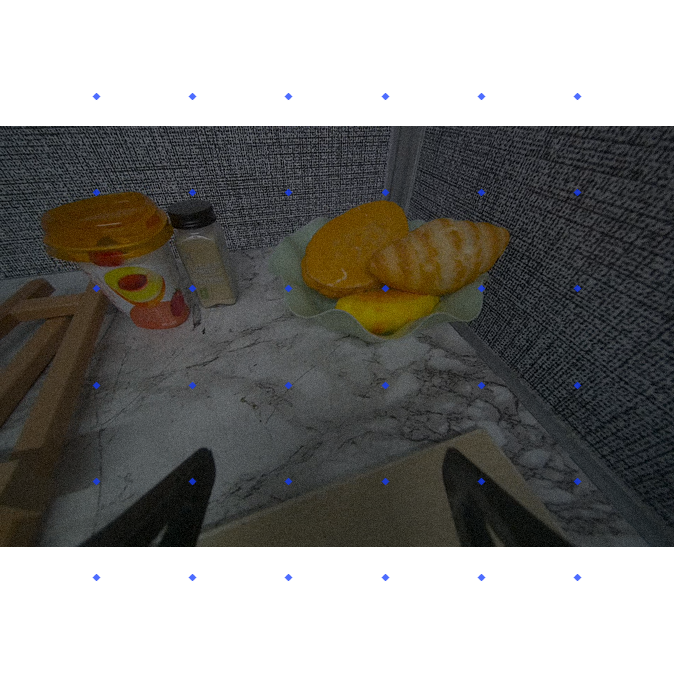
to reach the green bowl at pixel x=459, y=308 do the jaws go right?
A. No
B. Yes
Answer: B
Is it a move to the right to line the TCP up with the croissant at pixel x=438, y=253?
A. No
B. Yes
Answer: B
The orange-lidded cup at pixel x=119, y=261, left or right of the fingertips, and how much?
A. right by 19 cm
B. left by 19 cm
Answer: B
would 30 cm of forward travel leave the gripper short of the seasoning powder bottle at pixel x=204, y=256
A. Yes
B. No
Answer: B
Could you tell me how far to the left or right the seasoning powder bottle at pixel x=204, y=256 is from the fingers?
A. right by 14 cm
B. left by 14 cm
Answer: B
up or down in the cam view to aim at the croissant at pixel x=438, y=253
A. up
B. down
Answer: A
